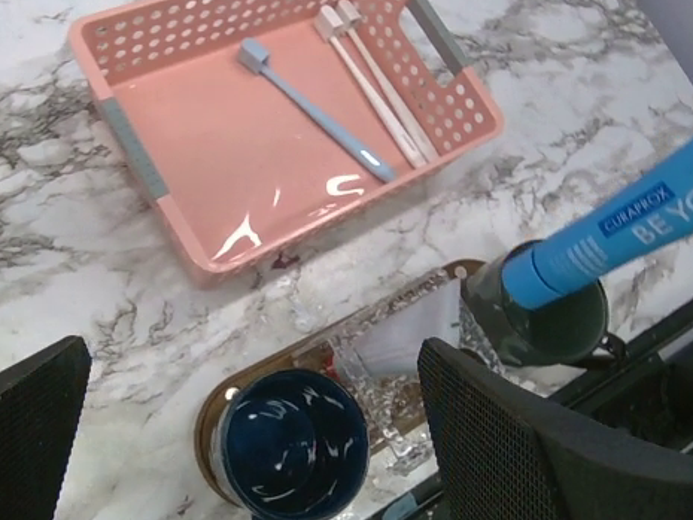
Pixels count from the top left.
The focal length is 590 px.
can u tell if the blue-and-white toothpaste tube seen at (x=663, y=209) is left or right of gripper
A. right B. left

A

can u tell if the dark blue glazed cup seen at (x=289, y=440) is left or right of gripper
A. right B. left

A

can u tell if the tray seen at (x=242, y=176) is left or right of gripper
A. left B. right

A

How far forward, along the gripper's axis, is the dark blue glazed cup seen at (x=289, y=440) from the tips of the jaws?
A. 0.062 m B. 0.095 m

B

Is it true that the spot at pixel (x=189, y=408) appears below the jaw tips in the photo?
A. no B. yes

B

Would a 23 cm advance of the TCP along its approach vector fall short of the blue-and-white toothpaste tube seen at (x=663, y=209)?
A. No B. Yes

A

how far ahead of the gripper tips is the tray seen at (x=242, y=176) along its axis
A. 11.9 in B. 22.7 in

A

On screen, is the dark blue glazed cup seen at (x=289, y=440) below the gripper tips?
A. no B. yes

B

